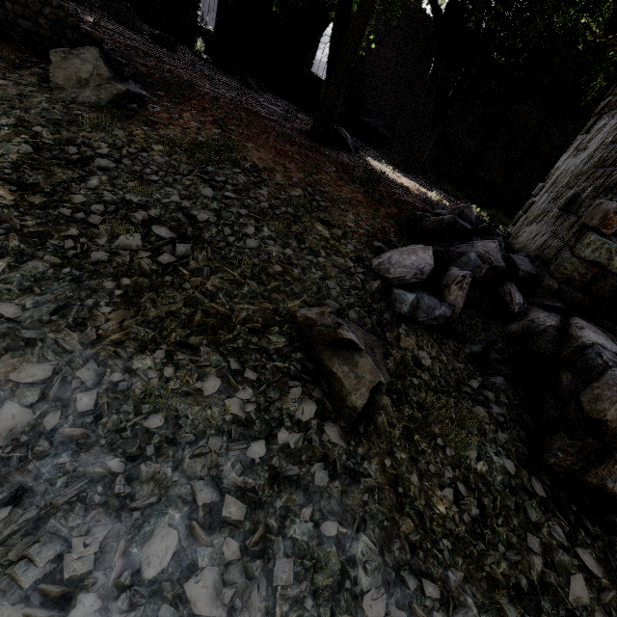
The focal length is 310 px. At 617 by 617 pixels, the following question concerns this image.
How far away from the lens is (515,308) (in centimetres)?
438

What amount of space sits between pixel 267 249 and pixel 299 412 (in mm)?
2332

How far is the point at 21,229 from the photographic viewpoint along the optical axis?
3.18 meters

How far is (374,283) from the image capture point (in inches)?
172

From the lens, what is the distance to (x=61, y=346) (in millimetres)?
2535

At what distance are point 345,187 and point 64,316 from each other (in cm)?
527

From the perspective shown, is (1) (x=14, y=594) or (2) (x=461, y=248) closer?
(1) (x=14, y=594)

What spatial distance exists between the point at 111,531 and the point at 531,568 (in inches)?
132

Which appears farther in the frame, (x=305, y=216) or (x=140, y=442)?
(x=305, y=216)

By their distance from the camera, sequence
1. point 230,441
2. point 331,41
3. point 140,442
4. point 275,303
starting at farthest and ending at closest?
point 331,41, point 275,303, point 230,441, point 140,442

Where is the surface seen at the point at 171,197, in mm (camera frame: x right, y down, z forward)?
(-1910, -1548, 4289)

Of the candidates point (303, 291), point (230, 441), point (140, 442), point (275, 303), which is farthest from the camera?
point (303, 291)

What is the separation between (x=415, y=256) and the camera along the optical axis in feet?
15.3

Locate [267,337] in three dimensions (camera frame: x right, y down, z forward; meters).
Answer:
(-0.44, 0.32, 3.32)

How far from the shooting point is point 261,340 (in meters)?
3.27

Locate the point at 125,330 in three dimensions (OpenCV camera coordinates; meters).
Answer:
(-1.69, 0.20, 2.85)

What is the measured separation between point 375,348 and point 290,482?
5.98ft

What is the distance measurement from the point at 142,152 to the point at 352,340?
14.6 ft

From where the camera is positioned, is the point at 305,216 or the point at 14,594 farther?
the point at 305,216

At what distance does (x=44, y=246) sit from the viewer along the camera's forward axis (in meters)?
3.14

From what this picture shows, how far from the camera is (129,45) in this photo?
25.6ft

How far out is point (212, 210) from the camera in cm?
443

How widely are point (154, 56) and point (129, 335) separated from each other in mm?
8543
